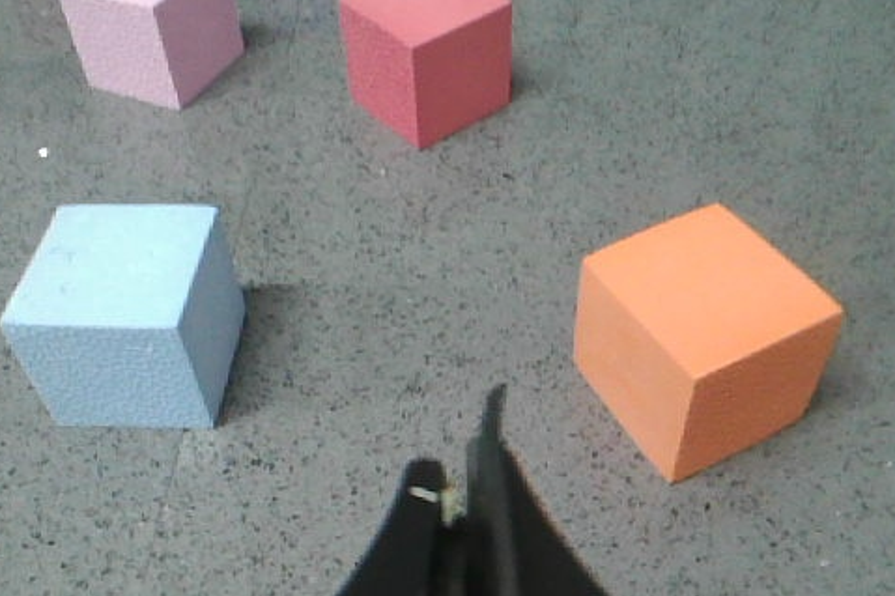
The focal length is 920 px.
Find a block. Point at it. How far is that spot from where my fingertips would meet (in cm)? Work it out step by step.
Where the fingertips would meet: at (469, 528), depth ≈ 11.7 cm
Block: at (707, 335), depth ≈ 28.7 cm
Ahead = object depth - fingertip depth = 28.7 - 11.7 = 17.0 cm
Right of the fingertips ≈ 7.8 cm
Down from the fingertips ≈ -1.3 cm
Distance = sqrt(ahead^2 + right^2 + down^2) = sqrt(17.0^2 + 7.8^2 + (-1.3)^2) = 18.7 cm
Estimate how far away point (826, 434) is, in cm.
33.2
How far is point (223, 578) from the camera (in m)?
0.300
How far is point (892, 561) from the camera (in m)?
0.298
